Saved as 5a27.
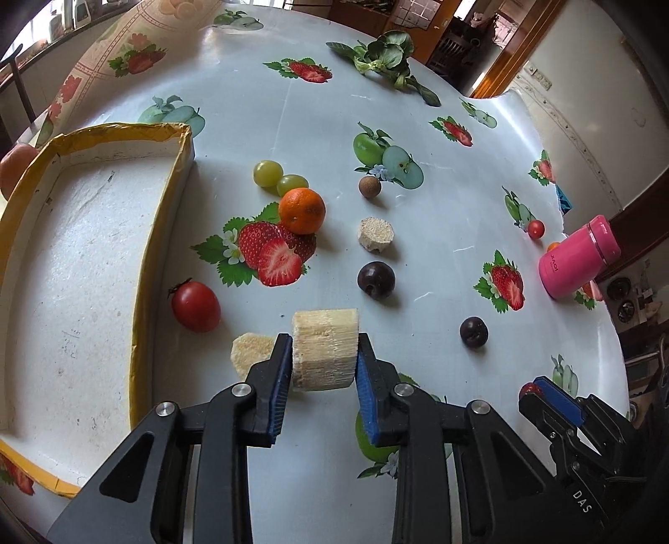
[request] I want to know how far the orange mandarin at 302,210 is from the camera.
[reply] 7.1 in
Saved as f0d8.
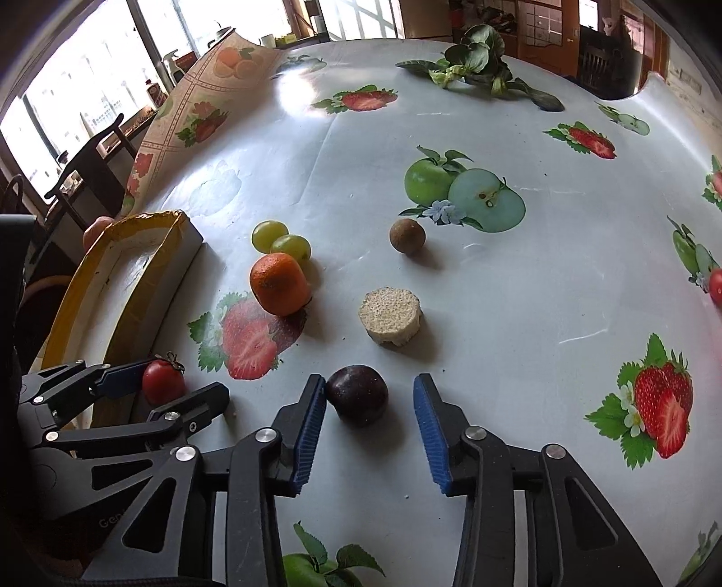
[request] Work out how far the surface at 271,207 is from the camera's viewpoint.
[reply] 8.4 in
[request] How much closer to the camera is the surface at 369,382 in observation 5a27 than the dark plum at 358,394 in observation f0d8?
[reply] 1.0 in
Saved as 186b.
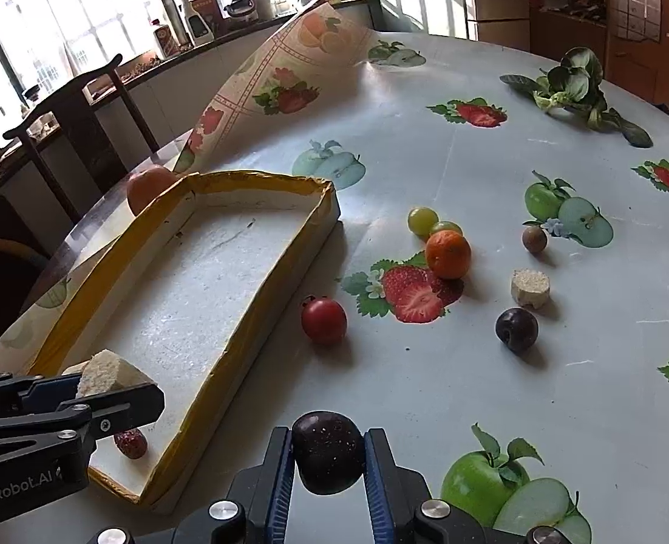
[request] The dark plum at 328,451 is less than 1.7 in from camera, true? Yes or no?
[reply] no
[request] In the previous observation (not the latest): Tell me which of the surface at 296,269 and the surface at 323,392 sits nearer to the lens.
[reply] the surface at 323,392
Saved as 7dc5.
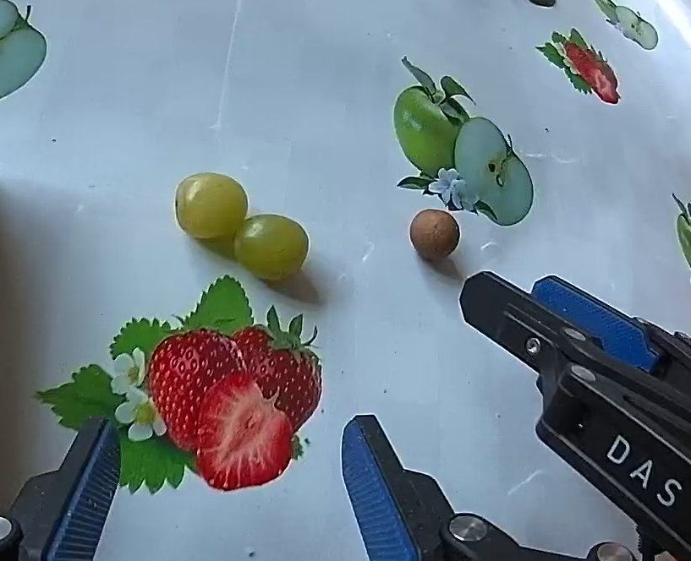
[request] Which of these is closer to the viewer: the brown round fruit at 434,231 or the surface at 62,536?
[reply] the surface at 62,536
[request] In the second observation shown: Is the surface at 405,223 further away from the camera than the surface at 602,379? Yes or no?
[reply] yes
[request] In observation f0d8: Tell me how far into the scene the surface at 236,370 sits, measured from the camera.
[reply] 5.9 in
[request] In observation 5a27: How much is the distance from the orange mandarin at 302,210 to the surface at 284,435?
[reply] 6.0 in
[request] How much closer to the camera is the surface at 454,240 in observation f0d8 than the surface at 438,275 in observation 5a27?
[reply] 2.2 in
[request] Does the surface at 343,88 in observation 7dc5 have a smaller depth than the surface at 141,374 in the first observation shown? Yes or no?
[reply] no
